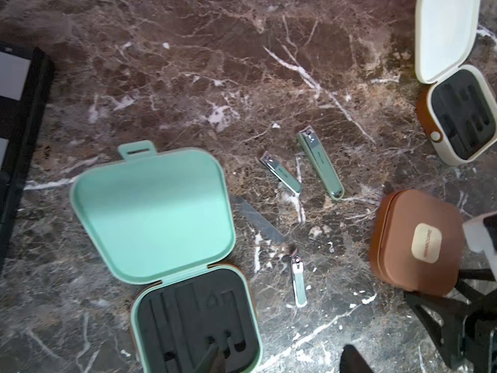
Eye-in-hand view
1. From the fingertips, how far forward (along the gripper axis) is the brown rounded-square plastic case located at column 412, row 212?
0.202 m.
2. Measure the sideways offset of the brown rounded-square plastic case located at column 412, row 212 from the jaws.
Right: 0.155 m.
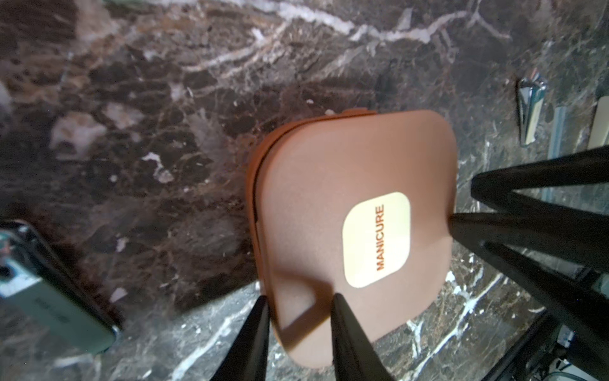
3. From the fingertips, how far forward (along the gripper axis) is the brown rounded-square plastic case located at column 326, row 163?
0.014 m.
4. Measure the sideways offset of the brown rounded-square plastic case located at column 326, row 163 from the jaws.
Right: 0.011 m.
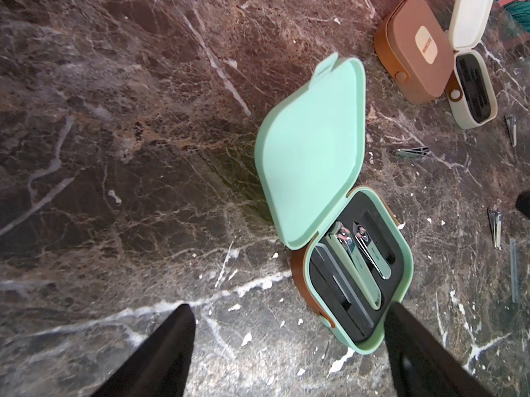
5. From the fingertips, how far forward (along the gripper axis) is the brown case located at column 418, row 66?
0.260 m.
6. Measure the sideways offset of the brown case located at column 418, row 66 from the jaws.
Right: 0.154 m.
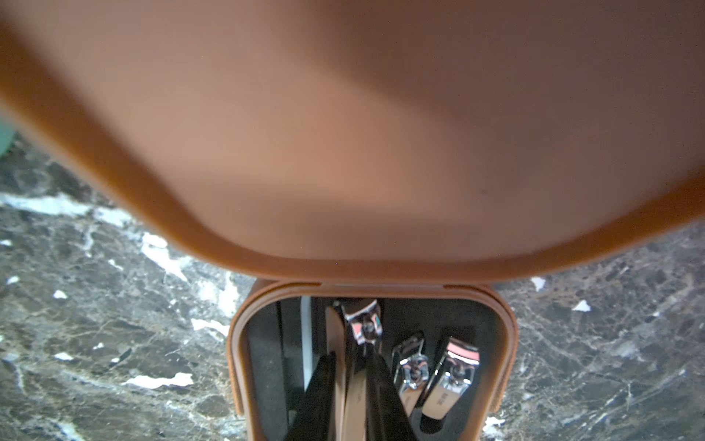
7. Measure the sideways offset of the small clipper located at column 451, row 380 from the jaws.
Right: 0.039 m.
